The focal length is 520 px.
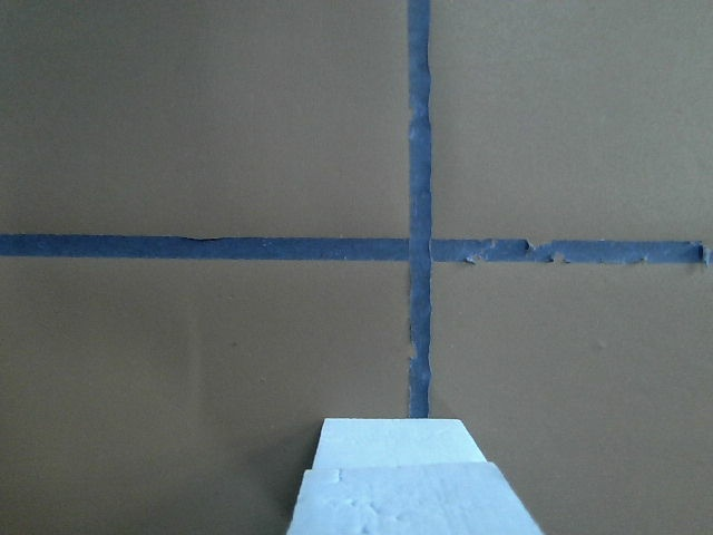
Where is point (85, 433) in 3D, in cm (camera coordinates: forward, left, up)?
(22.3, 11.7, -7.0)

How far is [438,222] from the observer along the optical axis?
0.743ft

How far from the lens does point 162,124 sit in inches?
8.87

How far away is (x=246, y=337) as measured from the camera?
0.737 ft

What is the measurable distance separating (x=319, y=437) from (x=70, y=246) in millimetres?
135

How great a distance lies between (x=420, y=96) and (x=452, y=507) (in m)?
0.166

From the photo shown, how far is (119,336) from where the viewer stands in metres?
0.224

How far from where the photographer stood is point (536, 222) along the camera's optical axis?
0.227 metres

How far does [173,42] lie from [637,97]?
0.205 meters

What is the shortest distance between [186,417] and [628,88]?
24.1cm

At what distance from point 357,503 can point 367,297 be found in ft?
0.339

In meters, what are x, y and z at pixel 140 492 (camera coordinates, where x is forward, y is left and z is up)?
(0.223, 0.093, -0.095)

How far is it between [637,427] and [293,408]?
15.1cm

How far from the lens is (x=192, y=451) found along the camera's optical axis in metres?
0.224

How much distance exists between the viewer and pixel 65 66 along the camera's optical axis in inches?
8.86

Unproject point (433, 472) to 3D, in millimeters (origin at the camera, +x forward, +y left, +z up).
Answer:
(150, -22, -58)

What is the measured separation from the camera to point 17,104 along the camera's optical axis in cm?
22.4

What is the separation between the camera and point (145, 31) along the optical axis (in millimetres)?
226
